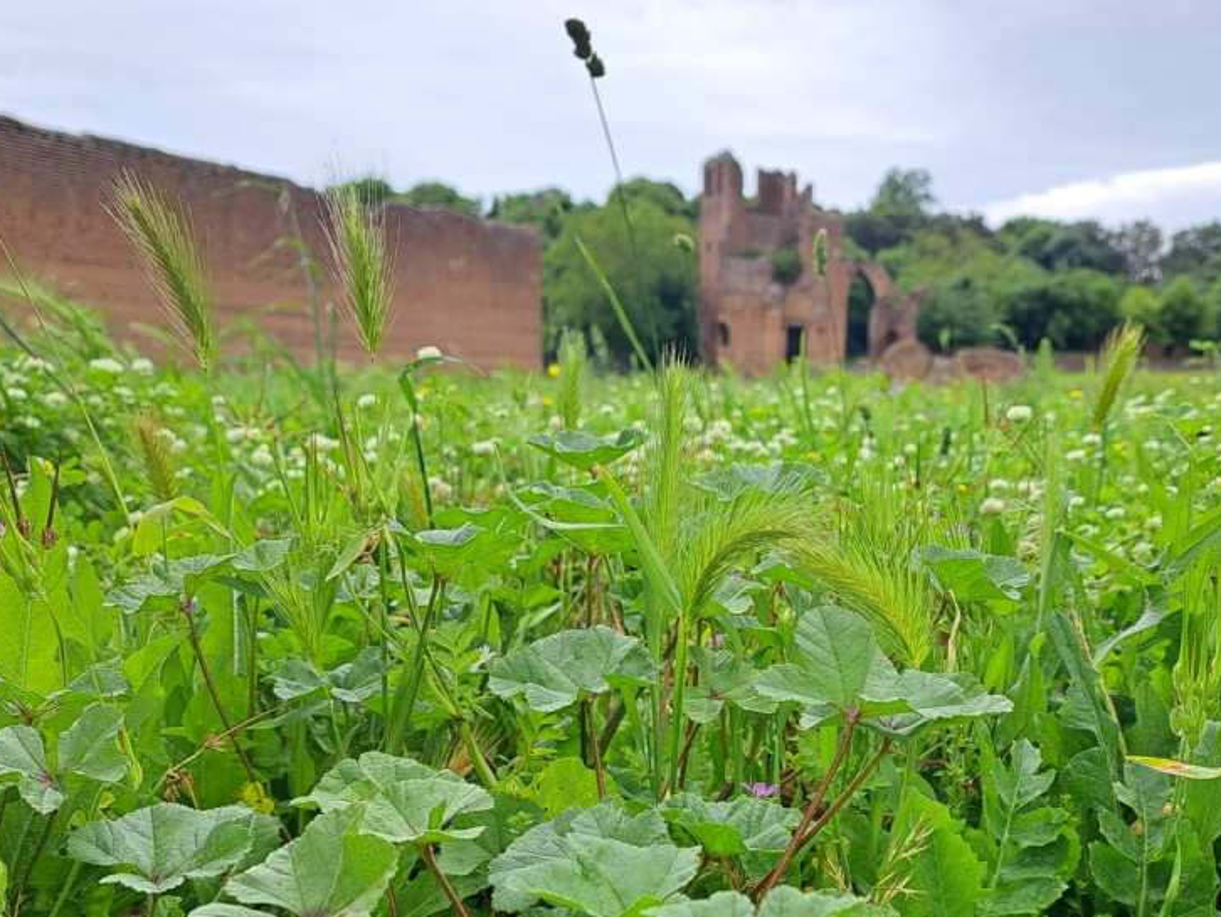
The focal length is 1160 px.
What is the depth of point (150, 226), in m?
0.53
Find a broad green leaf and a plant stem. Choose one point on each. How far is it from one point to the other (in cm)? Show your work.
Broad green leaf: pixel (397, 798), depth ≈ 35.3 cm
Plant stem: pixel (808, 815), depth ≈ 38.1 cm
Difference in the image plane ≈ 12.7 cm
Depth difference = 38.1 - 35.3 = 2.8 cm
Distance = √(difference in the image plane² + depth difference²) = √(12.7² + 2.8²) = 13.0 cm
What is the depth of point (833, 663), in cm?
36.4
